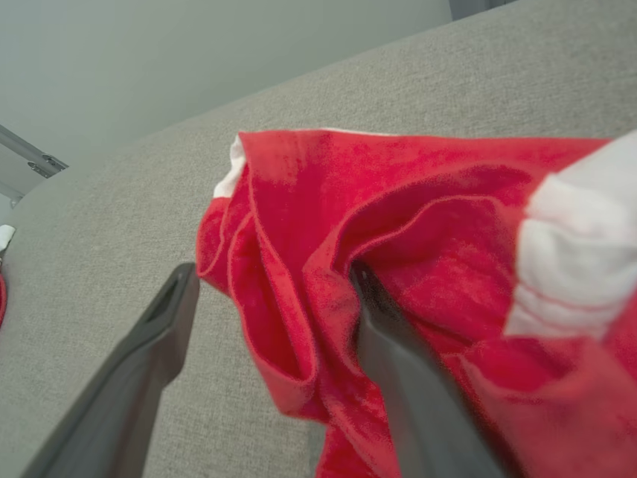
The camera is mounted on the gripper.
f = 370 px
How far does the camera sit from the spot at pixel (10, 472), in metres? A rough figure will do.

0.21 meters

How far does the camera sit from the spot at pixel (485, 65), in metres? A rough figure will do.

0.20 meters

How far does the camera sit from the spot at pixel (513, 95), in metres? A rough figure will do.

0.19 meters

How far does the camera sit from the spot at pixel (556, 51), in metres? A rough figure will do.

0.19 meters

